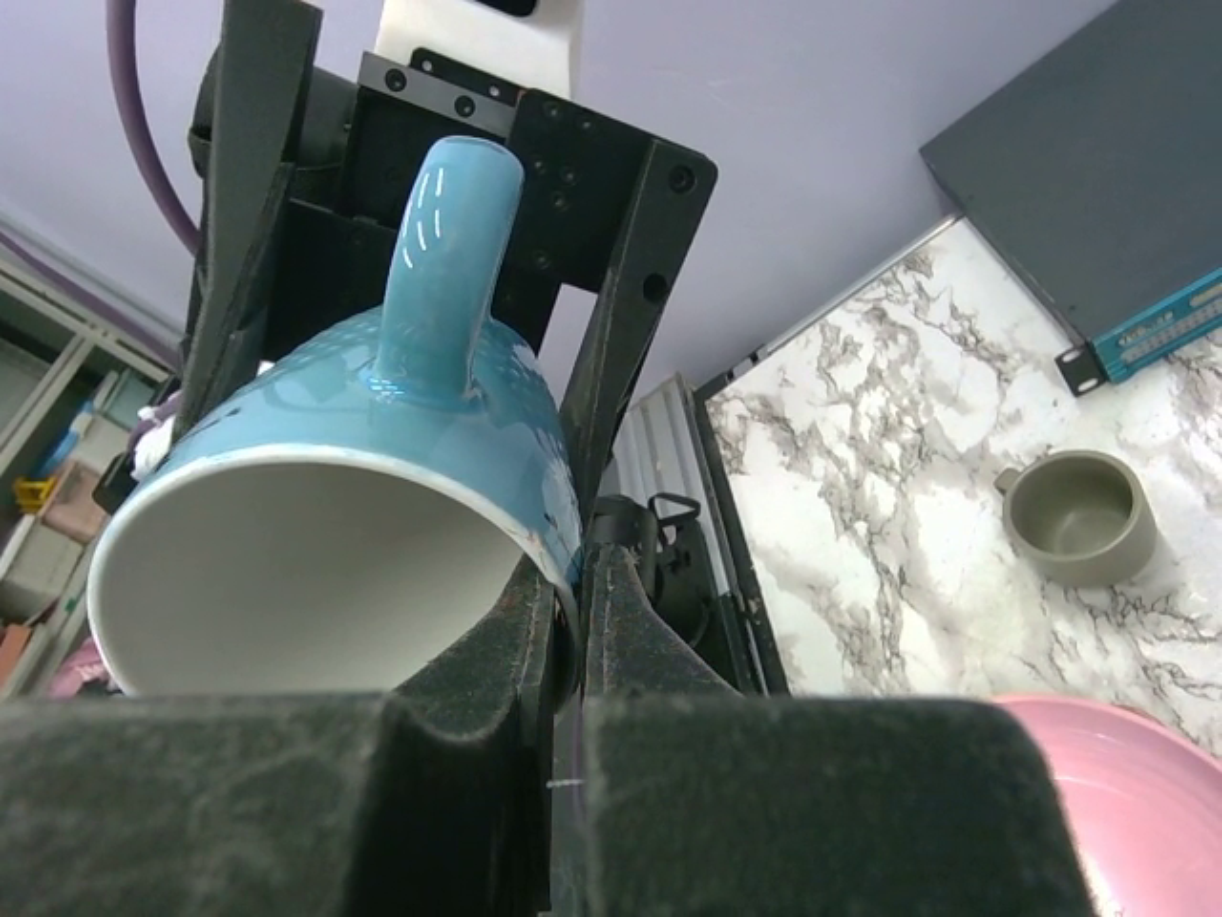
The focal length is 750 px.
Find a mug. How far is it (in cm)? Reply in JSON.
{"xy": [333, 526], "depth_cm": 16.2}
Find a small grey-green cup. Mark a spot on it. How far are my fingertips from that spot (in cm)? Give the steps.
Where the fingertips would meet: at (587, 562), depth ≈ 14.9 cm
Small grey-green cup: at (1075, 511), depth ≈ 42.4 cm
Forward = object depth - fingertip depth = 42.4 - 14.9 = 27.5 cm
Right of the fingertips ≈ 26.8 cm
Down from the fingertips ≈ 0.7 cm
Total distance = √(forward² + right² + down²) = √(27.5² + 26.8² + 0.7²) = 38.4 cm
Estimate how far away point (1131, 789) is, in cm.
31.2
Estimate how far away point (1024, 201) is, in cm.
53.4
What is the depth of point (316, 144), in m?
0.197
